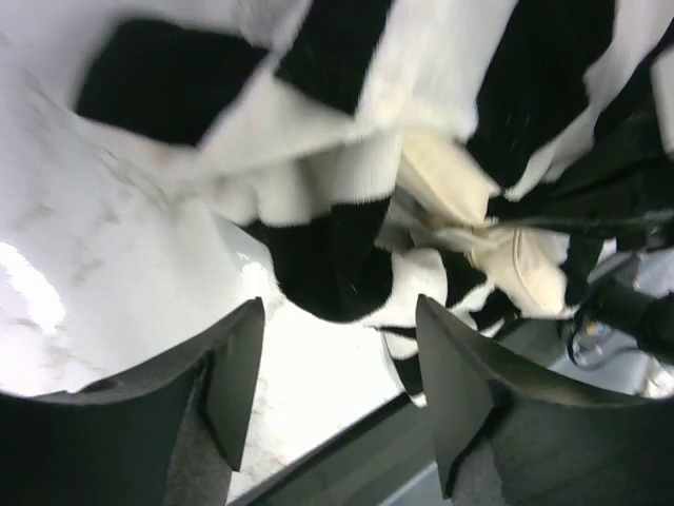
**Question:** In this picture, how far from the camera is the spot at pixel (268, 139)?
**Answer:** about 15.2cm

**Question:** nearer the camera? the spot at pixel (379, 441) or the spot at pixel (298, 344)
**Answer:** the spot at pixel (298, 344)

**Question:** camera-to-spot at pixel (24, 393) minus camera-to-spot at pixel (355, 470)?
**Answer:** about -18.6cm

